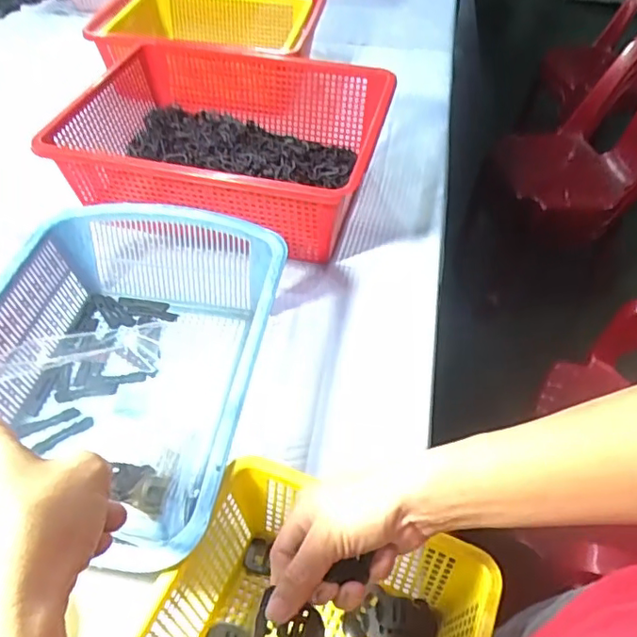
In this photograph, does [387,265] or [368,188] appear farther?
[368,188]

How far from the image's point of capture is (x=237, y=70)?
837 mm

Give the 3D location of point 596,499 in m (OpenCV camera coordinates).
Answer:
(0.149, 0.097, 0.312)

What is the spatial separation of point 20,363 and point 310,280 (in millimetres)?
322

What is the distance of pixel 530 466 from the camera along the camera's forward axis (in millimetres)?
320

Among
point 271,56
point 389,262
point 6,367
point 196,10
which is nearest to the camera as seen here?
point 6,367

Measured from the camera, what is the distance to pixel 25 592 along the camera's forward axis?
167 mm

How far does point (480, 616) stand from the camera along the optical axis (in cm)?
37.6

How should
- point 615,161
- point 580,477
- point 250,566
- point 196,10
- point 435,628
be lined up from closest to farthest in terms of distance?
point 580,477, point 435,628, point 250,566, point 196,10, point 615,161

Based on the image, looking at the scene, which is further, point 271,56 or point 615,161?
point 615,161

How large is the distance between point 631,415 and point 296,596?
21.1cm

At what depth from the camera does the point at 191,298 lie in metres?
0.672

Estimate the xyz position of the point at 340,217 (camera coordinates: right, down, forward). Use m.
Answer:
(0.024, -0.110, 0.633)

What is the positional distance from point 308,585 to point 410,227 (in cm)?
53.1

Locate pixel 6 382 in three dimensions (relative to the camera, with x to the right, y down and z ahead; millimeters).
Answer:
(-302, 62, 564)

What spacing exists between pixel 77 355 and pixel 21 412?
78 millimetres

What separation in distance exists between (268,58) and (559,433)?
2.301 feet

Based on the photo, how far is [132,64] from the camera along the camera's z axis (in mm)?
843

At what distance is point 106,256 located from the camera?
65.1 centimetres

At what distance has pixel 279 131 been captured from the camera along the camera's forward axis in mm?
890

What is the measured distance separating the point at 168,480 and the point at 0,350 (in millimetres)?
242

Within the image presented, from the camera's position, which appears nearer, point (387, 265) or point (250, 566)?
point (250, 566)

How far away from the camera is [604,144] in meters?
1.690
